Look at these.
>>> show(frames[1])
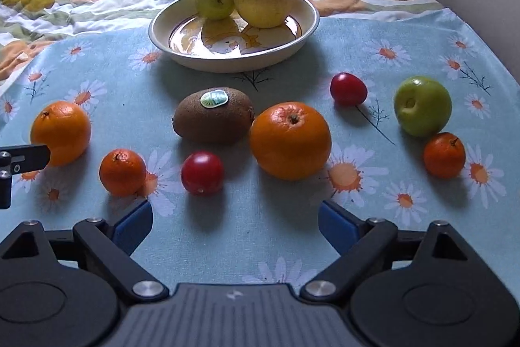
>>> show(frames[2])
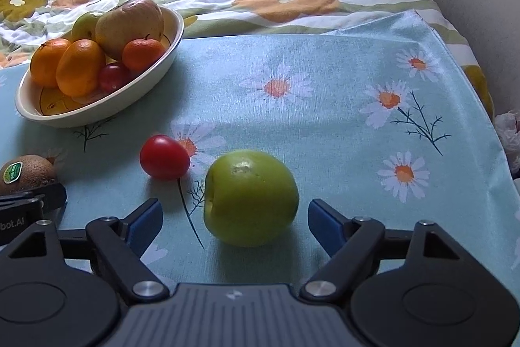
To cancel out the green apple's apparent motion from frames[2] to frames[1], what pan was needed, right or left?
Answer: right
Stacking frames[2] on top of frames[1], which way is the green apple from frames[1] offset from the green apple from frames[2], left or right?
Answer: right
